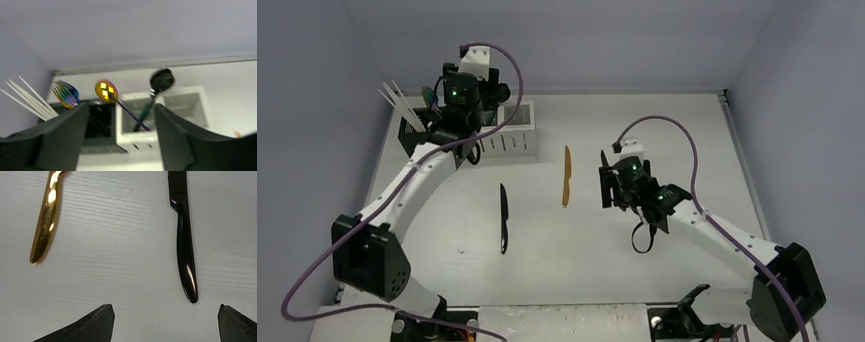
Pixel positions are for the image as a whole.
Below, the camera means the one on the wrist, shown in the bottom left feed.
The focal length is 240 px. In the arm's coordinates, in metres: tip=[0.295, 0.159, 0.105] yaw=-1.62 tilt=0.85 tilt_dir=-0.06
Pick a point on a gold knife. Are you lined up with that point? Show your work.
Gold knife: at (50, 210)
Spot straight below the gripper: (165, 296)
Gap right in the picture ≈ -0.118 m
Gap up in the picture ≈ 0.090 m
Picture right, in the arm's axes = (cos(yaw), sin(yaw)) = (cos(-1.62), sin(-1.62)) = (-0.049, -0.999)
Picture up, in the arm's axes = (-sin(yaw), cos(yaw)) = (0.999, -0.049)
Move = gap right × picture right + gap up × picture up = -0.118 × (-0.049, -0.999) + 0.090 × (0.999, -0.049) = (0.096, 0.113) m
Goal = tip + move = (0.295, 0.159) + (0.096, 0.113) = (0.391, 0.272) m
Length of the move = √(0.096² + 0.113²) = 0.148 m
Lined up (within 0.02 m)? 0.148 ≥ 0.02, so no
